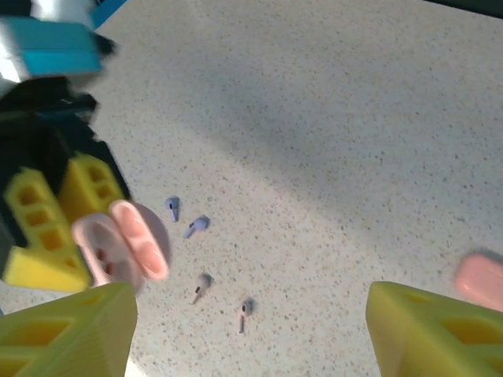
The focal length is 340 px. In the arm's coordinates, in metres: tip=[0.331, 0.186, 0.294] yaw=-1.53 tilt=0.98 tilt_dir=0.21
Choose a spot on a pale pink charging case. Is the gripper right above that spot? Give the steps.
Pale pink charging case: at (121, 251)
Where the gripper would land: (317, 339)
Gap right in the picture: about -0.083 m
Gap up in the picture: about 0.034 m
Picture right, in the arm's axes = (cos(yaw), sin(yaw)) = (cos(-1.53), sin(-1.53)) = (0.041, -0.999)
Picture up, in the arm's axes = (-sin(yaw), cos(yaw)) = (0.999, 0.041)
Move = gap right * picture right + gap up * picture up = -0.083 * (0.041, -0.999) + 0.034 * (0.999, 0.041) = (0.031, 0.084) m
Target = tip + move = (0.331, 0.186) + (0.031, 0.084) = (0.362, 0.270) m
Length of the move = sqrt(0.031^2 + 0.084^2) = 0.090 m
Lined up (within 0.02 m)? 0.090 >= 0.02, so no
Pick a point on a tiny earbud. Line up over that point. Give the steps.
Tiny earbud: at (201, 223)
Where the gripper would land: (317, 339)
Gap right in the picture: about -0.126 m
Gap up in the picture: about 0.129 m
Picture right, in the arm's axes = (cos(yaw), sin(yaw)) = (cos(-1.53), sin(-1.53)) = (0.041, -0.999)
Picture up, in the arm's axes = (-sin(yaw), cos(yaw)) = (0.999, 0.041)
Move = gap right * picture right + gap up * picture up = -0.126 * (0.041, -0.999) + 0.129 * (0.999, 0.041) = (0.124, 0.131) m
Target = tip + move = (0.331, 0.186) + (0.124, 0.131) = (0.455, 0.317) m
Length of the move = sqrt(0.124^2 + 0.131^2) = 0.180 m
Lined up to begin with (within 0.02 m)? 0.180 >= 0.02, so no
